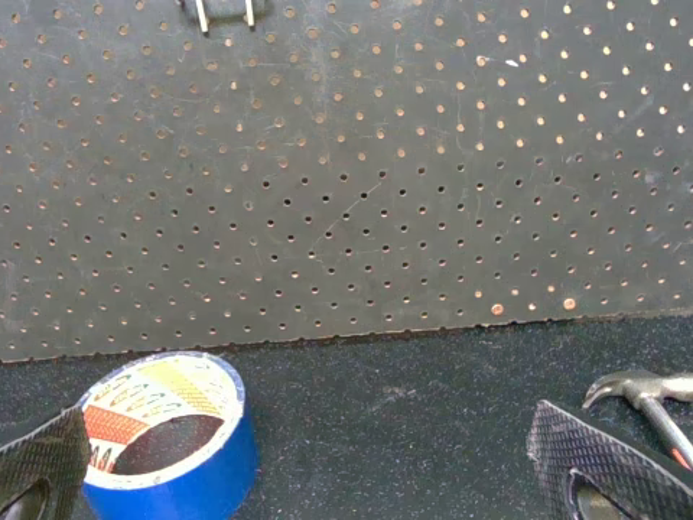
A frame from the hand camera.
(1) How far is the point at (423, 127) from me, looking through this camera, in m? Format: JSON
Solution: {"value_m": 0.304}
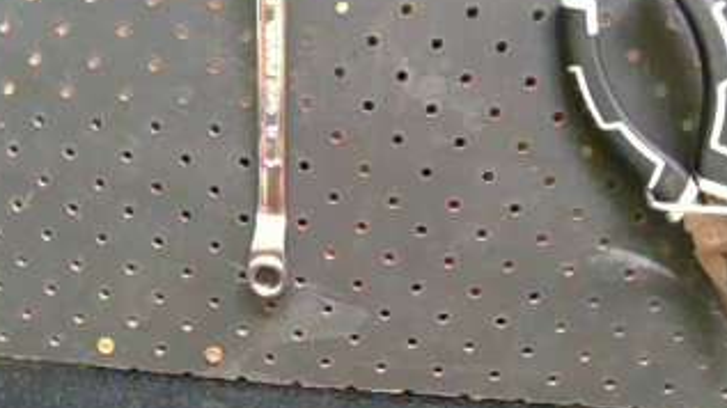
(2) How far is the point at (21, 358) from me, looking through this camera, in m? Format: JSON
Solution: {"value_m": 0.350}
